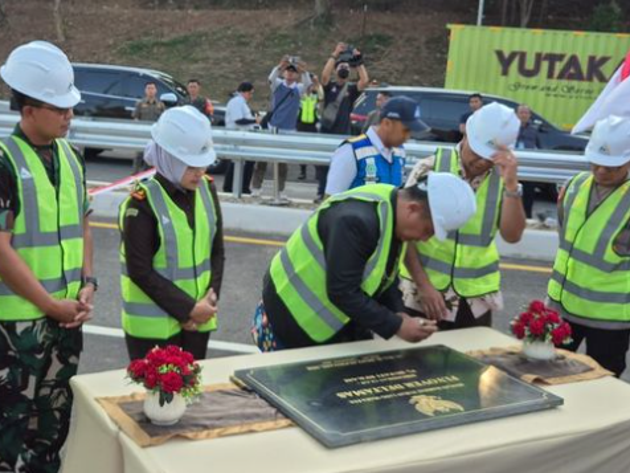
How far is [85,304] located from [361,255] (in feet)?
3.72

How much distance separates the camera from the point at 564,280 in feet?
15.2

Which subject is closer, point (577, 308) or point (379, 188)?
point (379, 188)

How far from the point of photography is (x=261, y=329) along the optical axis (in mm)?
4071

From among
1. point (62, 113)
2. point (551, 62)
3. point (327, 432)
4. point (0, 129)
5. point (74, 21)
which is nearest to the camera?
point (327, 432)

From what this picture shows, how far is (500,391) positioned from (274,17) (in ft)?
104

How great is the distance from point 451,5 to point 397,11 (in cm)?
200

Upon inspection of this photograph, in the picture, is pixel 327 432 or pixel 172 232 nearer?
pixel 327 432

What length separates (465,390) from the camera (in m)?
3.29

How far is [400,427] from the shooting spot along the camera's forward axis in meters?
2.89

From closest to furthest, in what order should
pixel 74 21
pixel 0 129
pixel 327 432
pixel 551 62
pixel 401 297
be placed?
1. pixel 327 432
2. pixel 401 297
3. pixel 0 129
4. pixel 551 62
5. pixel 74 21

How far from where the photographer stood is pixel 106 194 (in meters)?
9.96

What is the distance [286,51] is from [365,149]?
26495 millimetres

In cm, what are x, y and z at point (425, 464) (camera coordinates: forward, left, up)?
(274, -33, -69)

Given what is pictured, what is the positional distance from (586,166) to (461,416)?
7655mm

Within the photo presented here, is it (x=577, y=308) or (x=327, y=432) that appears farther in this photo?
(x=577, y=308)

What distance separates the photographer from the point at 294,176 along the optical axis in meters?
15.6

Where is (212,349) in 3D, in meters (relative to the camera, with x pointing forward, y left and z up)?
(6.18, 0.71, -0.78)

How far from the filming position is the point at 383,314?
3634 millimetres

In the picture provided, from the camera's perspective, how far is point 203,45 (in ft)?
105

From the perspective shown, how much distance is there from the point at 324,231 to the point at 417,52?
27.9 m

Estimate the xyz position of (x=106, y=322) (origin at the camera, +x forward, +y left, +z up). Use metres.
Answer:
(6.53, 1.54, -0.64)

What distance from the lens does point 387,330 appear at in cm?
365
